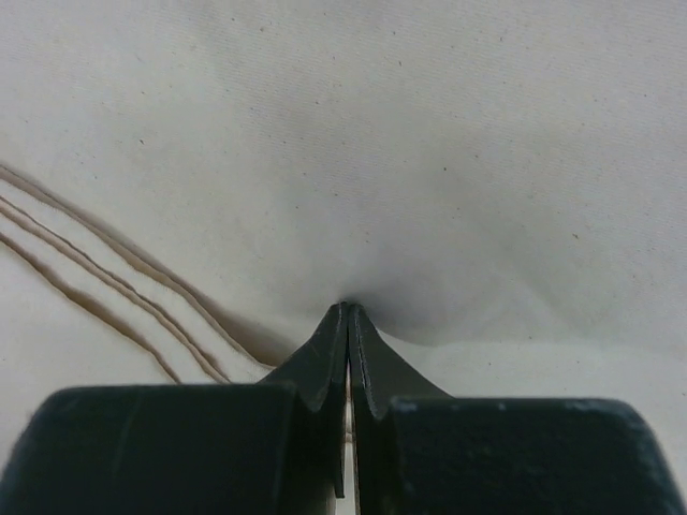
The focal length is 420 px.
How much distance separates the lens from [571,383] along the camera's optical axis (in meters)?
0.15

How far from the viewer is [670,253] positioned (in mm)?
122

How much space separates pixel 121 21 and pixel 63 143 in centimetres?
4.6

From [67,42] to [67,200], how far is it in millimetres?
53

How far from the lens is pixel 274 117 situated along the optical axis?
0.388ft

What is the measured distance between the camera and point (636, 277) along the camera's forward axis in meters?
0.13

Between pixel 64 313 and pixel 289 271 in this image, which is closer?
pixel 289 271

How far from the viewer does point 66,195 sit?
14.4 centimetres

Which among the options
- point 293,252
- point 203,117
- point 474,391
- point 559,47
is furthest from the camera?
point 474,391

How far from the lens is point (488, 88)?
0.11m

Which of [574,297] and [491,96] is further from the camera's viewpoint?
[574,297]

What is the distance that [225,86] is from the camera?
115mm

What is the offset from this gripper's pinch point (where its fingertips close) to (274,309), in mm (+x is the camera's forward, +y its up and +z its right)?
(7, 1, -27)

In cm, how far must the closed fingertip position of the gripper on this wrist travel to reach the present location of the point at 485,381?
5.9

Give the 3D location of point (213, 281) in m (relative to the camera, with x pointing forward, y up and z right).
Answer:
(0.153, -0.006, -0.051)

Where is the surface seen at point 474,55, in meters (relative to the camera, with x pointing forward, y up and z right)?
(0.103, 0.052, 0.030)

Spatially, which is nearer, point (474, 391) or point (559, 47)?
point (559, 47)

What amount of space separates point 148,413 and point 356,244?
107 millimetres

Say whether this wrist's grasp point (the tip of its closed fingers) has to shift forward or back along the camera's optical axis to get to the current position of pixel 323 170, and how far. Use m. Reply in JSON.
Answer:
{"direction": "back", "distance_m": 0.025}

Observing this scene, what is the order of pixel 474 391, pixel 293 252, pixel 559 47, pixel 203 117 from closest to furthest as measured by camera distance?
pixel 559 47 < pixel 203 117 < pixel 293 252 < pixel 474 391

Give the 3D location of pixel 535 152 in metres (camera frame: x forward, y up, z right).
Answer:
(0.113, 0.030, 0.049)

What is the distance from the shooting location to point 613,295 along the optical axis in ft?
0.43

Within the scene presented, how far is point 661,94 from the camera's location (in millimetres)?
102

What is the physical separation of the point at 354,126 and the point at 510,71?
4.2 centimetres

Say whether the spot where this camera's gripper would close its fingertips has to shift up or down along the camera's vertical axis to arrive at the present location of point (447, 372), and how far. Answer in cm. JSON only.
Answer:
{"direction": "down", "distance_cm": 2.3}

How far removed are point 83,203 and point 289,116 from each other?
3.24 inches
